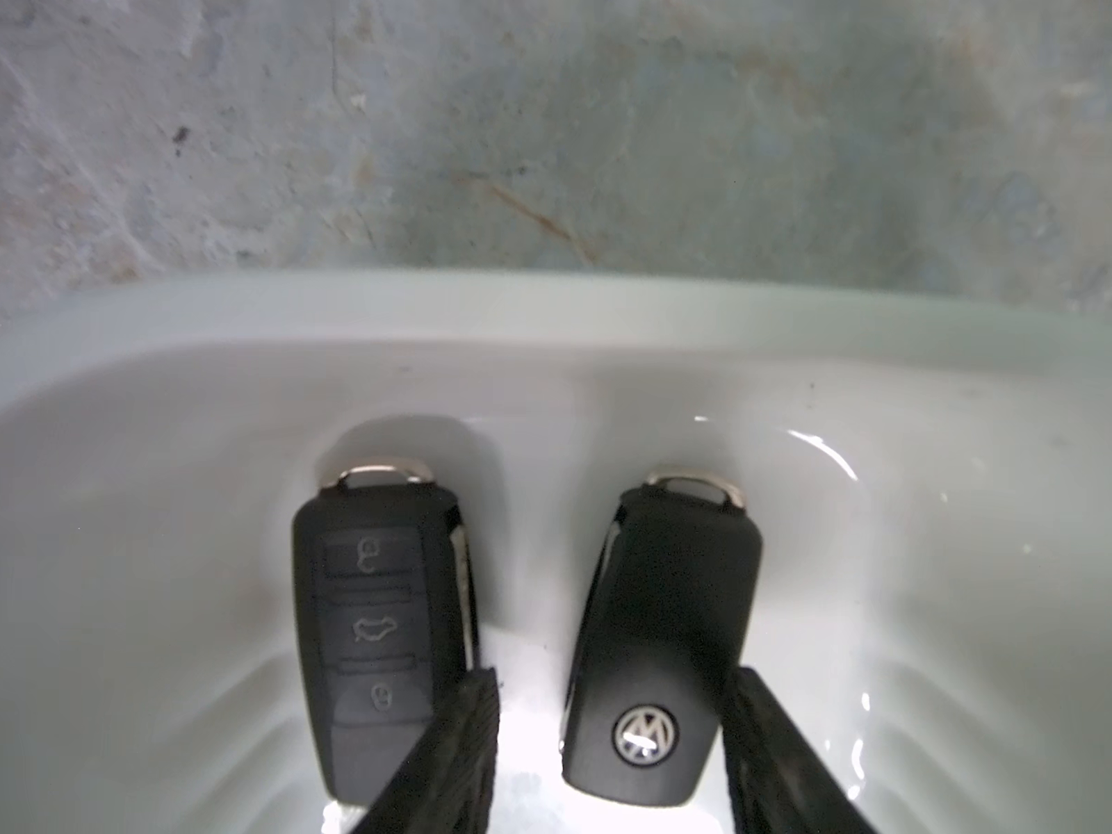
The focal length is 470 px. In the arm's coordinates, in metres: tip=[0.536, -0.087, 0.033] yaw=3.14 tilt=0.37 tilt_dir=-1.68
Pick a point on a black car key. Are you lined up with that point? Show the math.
Black car key: pixel (386, 603)
Going straight down, the gripper lands at: (607, 687)
Gap right in the picture ≈ -0.045 m
Gap up in the picture ≈ 0.016 m
Picture right, in the arm's axes = (cos(yaw), sin(yaw)) = (cos(3.14), sin(3.14)) = (-1.000, 0.002)
Picture up, in the arm's axes = (-sin(yaw), cos(yaw)) = (-0.002, -1.000)
Move = gap right · picture right + gap up · picture up = -0.045 · (-1.000, 0.002) + 0.016 · (-0.002, -1.000) = (0.045, -0.016) m
New position = tip + move = (0.536, -0.087) + (0.045, -0.016) = (0.581, -0.103) m
Length of the move = √(0.045² + (-0.016)²) = 0.048 m
Lined up (within 0.02 m)? 0.048 ≥ 0.02, so no
